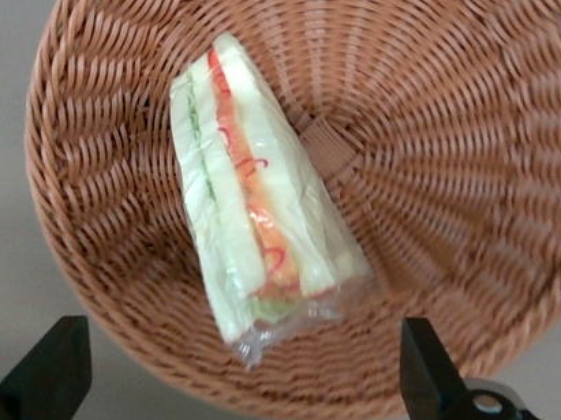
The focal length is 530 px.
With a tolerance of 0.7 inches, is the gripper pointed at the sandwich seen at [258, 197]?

no

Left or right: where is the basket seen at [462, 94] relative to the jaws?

right

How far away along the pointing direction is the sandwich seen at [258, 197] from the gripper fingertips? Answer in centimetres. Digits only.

5.2

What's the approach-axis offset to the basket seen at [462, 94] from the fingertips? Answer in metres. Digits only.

0.137

